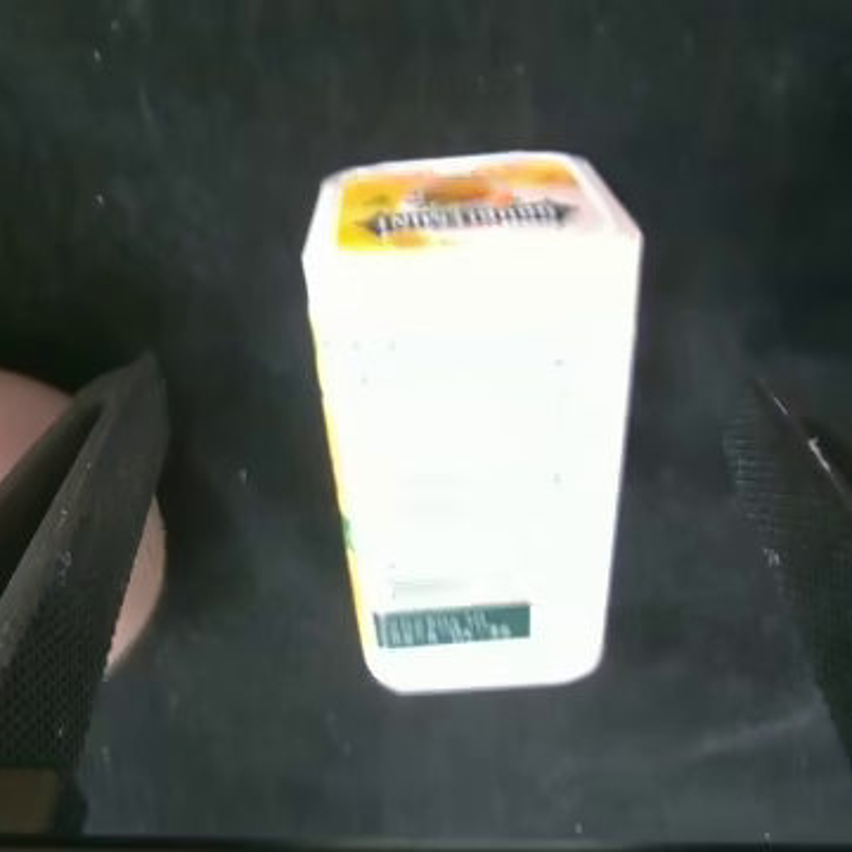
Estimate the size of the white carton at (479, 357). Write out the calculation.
True size: about 8.4 cm
Endpoints: (465, 156), (504, 685)
Apparent size = sqrt((504 - 465)^2 + (685 - 156)^2) = 530 px
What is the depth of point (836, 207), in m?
0.123
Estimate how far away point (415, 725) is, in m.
0.189
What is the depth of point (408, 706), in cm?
18.6
